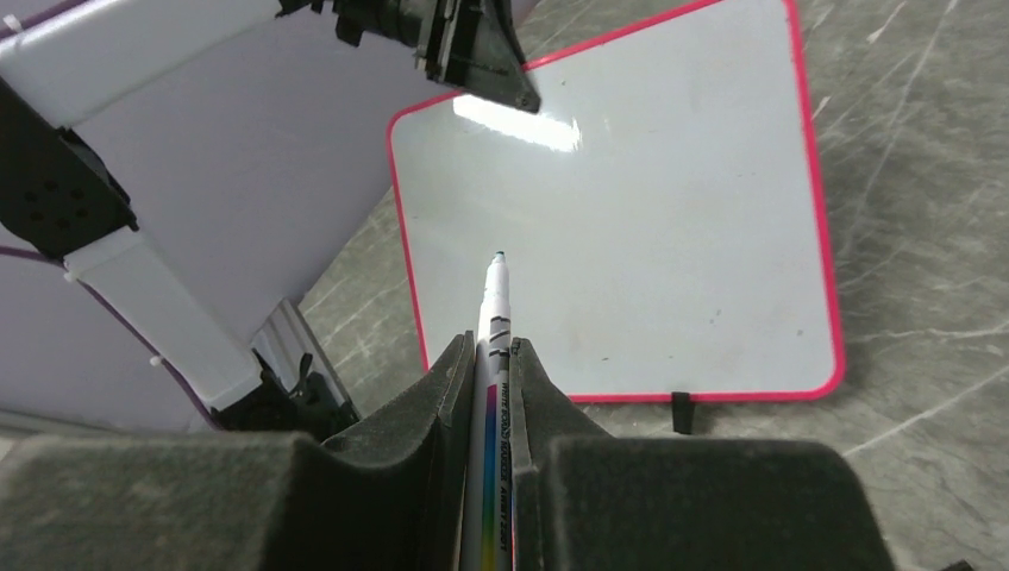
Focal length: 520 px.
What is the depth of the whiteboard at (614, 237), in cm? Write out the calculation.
Physical span ~ 28.0 cm
Edges: (588, 42), (637, 400)
Span in pixels = sqrt((637 - 588)**2 + (400 - 42)**2) = 361 px
Distance from the camera = focal length * physical span / span in pixels = 520 * 28.0 / 361 = 40.3 cm
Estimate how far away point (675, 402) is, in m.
0.39
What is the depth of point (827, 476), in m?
0.03
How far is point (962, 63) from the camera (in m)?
0.41
